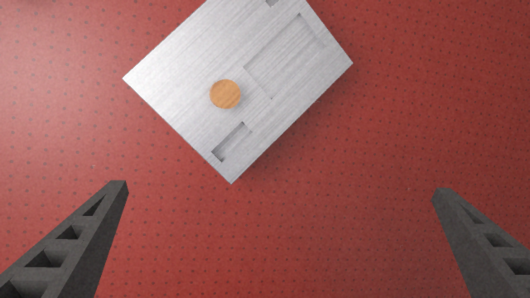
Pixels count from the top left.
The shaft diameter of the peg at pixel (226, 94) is 0.017 metres.
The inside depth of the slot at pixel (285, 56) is 0.004 metres.
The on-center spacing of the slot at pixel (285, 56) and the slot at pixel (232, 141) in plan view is 0.064 metres.
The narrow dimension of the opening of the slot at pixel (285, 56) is 0.027 metres.
